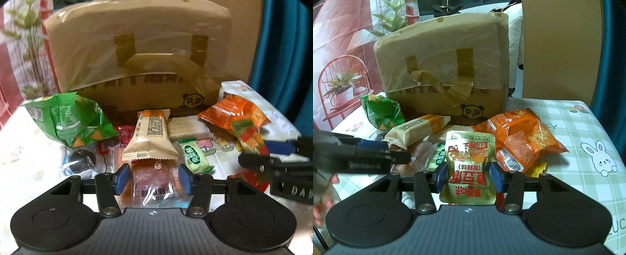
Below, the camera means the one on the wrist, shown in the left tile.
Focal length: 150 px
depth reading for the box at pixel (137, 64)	8.4 inches.
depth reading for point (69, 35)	6.2 inches.
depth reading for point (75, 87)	8.7 inches.
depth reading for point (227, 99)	10.5 inches.
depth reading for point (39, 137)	10.7 inches.
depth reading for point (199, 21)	6.7 inches.
